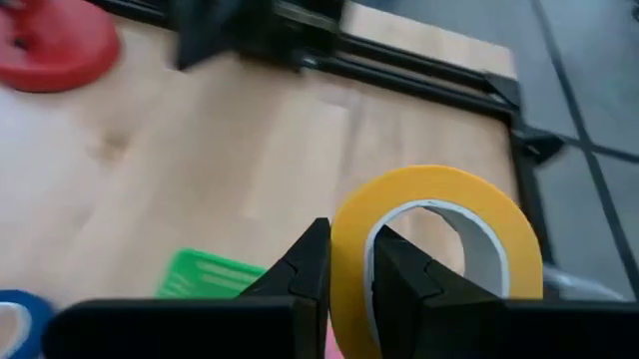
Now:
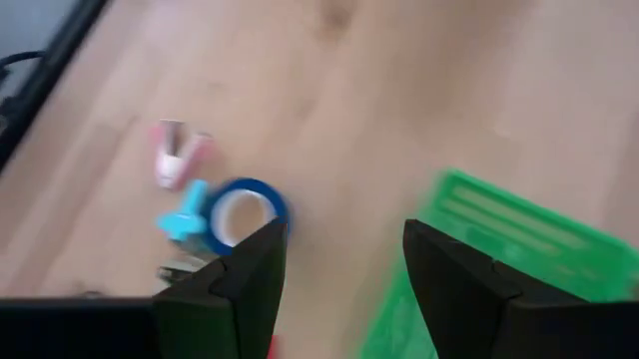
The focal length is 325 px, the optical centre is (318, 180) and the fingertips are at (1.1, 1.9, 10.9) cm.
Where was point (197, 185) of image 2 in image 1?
out of view
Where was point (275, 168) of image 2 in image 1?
[45, 272]
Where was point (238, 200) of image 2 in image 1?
out of view
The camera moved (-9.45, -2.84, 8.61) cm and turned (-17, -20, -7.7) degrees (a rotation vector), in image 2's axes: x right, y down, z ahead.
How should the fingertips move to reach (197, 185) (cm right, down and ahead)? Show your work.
Same point in image 1: out of view, so can't triangulate
Depth ≈ 24.6 cm
Right of the camera = (x − centre x) × depth ÷ focal length = (197 − 318) × 24.6 ÷ 325 = -9.2 cm
Down from the camera = (y − centre y) × depth ÷ focal length = (185 − 180) × 24.6 ÷ 325 = 0.4 cm
Offset = (right, down, depth) − fingertips = (-9.2, 0.4, 24.6) − (1.1, 1.9, 10.9) = (-10.3, -1.5, 13.7) cm
Between the fingers? no
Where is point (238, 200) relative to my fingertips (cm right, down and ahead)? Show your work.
Same point in image 1: out of view, so can't triangulate
Depth ≈ 25.1 cm
Right of the camera = (x − centre x) × depth ÷ focal length = (238 − 318) × 25.1 ÷ 325 = -6.2 cm
Down from the camera = (y − centre y) × depth ÷ focal length = (200 − 180) × 25.1 ÷ 325 = 1.5 cm
Offset = (right, down, depth) − fingertips = (-6.2, 1.5, 25.1) − (1.1, 1.9, 10.9) = (-7.3, -0.4, 14.2) cm
Between the fingers? no
